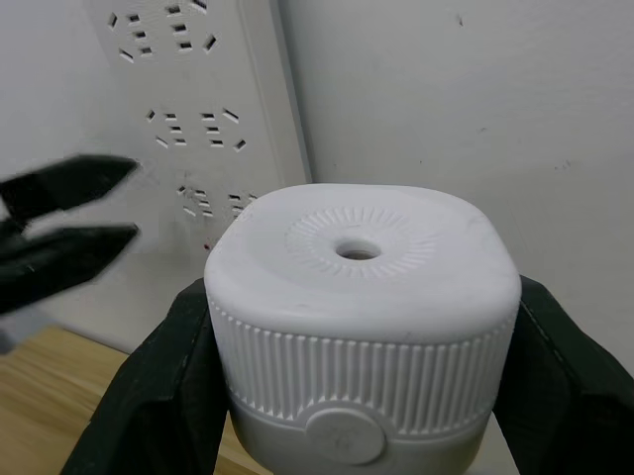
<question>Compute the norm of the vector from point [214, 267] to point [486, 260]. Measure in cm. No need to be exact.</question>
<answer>5 centimeters</answer>
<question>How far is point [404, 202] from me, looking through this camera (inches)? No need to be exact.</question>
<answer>4 inches</answer>
